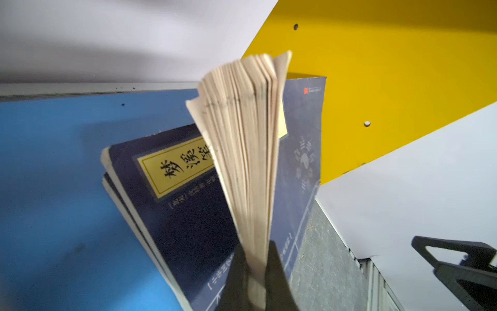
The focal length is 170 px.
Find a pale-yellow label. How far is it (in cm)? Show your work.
Pixel: (173, 165)
Endpoints: (169, 147), (187, 182)
Size in pixels = sqrt((187 - 169)**2 + (182 - 147)**2) = 39 px
Physical size ~ 3.0 cm
Depth = focal length * physical size / size in pixels = 170 * 3.0 / 39 = 13.1 cm
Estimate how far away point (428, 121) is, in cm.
15.8
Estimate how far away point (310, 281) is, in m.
0.39
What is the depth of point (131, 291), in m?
0.11
